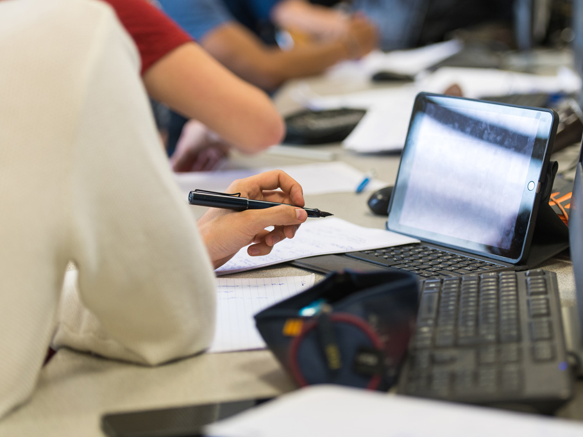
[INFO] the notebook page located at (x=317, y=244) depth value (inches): 46
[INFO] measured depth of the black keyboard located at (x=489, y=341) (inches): 34
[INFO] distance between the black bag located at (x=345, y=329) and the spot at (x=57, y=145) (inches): 11
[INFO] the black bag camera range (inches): 33
